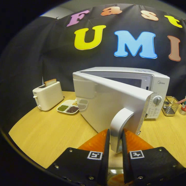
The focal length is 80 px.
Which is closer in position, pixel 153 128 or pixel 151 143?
pixel 151 143

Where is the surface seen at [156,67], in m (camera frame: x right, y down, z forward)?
(0.476, -0.245, 0.503)

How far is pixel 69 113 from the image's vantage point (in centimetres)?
45.2

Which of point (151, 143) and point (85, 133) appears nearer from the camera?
point (151, 143)

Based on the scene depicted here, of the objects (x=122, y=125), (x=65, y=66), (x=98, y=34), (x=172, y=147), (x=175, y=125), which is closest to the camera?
(x=122, y=125)

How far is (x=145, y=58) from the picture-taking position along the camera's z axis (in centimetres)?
51.6

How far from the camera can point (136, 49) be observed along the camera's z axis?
516 mm

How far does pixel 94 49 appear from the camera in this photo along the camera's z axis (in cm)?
64.7

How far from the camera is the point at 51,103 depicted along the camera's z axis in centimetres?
53.3

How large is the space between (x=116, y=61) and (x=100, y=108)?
0.568 metres

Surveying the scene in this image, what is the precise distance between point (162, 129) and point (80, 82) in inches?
15.50

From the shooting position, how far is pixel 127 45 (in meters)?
0.531

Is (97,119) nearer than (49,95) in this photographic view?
Yes

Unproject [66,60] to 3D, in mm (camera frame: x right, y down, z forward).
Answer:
(-280, -363, 751)

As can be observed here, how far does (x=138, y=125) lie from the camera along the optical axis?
0.364 feet

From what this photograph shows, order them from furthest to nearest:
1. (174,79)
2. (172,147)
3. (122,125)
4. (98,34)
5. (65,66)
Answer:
(65,66), (98,34), (174,79), (172,147), (122,125)

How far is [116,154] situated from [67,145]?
0.583ft

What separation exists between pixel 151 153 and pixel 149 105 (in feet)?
0.980

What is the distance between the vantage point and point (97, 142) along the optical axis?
0.094 meters

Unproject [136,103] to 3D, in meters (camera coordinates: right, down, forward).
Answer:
(0.059, 0.017, 0.106)

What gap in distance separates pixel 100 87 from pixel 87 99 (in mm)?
98

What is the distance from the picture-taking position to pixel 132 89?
0.393ft

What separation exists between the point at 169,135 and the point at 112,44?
0.789m
